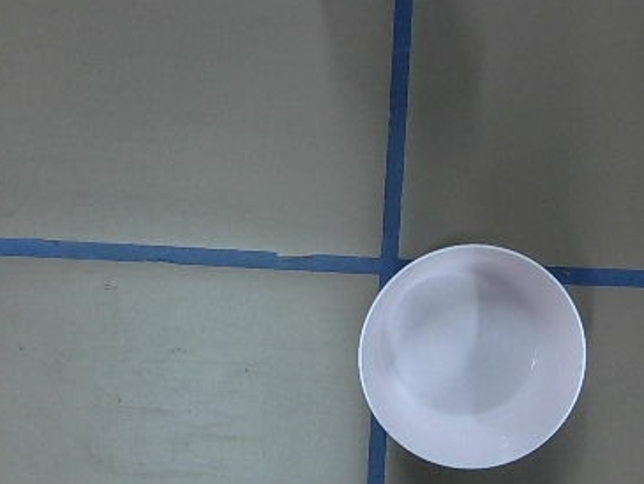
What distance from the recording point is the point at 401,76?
1.500ft

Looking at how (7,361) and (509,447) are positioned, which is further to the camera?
(7,361)

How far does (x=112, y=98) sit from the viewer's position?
467mm

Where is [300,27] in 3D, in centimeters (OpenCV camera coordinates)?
(-1.1, -11.8, 45.9)

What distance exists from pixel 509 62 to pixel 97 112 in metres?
0.230

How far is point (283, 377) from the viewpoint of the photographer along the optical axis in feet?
1.544

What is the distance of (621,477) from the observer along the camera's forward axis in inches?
18.23

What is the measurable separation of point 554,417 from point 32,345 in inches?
11.60

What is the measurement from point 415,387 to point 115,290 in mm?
179

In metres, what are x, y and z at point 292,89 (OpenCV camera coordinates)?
(-0.016, -0.085, 0.461)

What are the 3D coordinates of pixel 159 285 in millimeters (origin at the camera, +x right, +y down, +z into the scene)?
(-92, 25, 471)

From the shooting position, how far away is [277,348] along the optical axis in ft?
1.542

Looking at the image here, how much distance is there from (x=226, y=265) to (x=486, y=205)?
15.1 centimetres

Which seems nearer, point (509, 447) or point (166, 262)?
point (509, 447)

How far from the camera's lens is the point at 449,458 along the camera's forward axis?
42.8 cm

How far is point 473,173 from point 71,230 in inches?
9.01

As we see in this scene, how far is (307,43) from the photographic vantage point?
0.459 m

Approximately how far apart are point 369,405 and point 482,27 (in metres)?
0.216

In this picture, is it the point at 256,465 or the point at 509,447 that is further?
the point at 256,465

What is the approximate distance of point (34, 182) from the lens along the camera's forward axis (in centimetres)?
47.2

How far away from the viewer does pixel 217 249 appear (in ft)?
1.536
